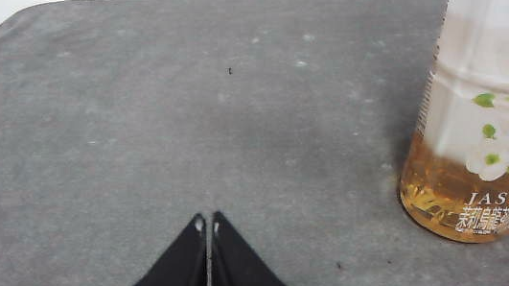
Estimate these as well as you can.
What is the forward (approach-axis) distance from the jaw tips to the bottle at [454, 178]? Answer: 10.6 centimetres
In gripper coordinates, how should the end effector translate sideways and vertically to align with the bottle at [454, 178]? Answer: Right by 13.1 centimetres; down by 4.1 centimetres
